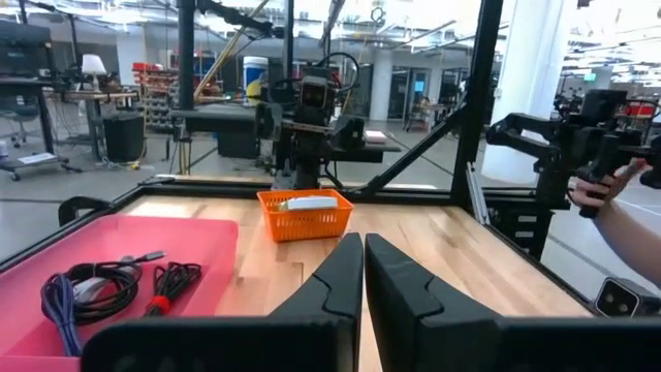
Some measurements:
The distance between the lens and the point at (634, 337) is 35 millimeters.
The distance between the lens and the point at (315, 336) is 35 millimeters.
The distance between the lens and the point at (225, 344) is 35 millimeters.
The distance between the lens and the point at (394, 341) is 73 millimeters.
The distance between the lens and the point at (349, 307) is 61 millimeters.
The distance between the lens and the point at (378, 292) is 84 millimeters.
